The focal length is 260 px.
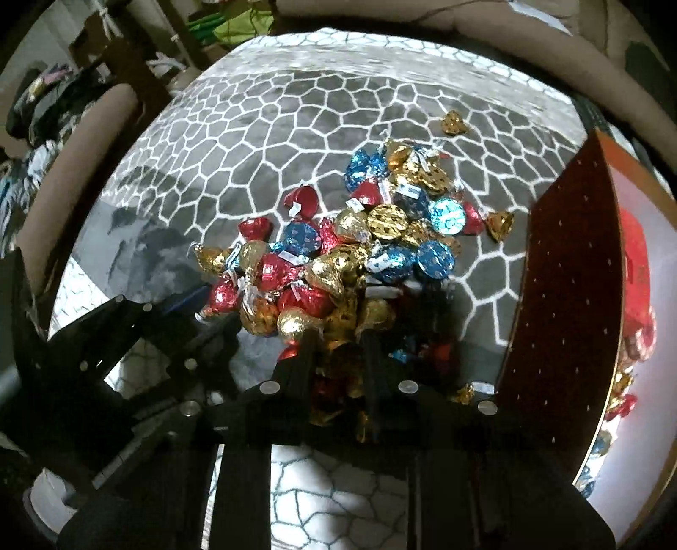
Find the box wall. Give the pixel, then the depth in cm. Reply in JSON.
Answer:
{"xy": [559, 296], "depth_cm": 9.2}

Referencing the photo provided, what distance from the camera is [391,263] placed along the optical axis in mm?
133

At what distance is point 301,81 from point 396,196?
0.686 ft

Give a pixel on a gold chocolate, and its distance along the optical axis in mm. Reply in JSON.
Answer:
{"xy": [339, 334], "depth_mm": 133}

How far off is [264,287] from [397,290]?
0.074 m

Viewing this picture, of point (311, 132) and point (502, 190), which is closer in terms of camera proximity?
point (502, 190)

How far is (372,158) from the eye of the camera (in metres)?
0.173

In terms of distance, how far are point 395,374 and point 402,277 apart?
0.063 m

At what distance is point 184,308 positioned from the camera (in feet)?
0.498

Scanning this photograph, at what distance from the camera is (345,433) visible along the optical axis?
133 millimetres

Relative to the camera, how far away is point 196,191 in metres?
0.206

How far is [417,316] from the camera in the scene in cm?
14.9

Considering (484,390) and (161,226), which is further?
(161,226)

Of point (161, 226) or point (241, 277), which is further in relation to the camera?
point (161, 226)

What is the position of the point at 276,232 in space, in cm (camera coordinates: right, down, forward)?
(-4.2, -2.8, 17.8)

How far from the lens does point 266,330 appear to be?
0.143m

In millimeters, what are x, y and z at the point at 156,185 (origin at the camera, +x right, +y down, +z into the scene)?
(-194, -94, 222)

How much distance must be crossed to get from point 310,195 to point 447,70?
0.241 meters

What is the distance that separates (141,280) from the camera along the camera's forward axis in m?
0.188
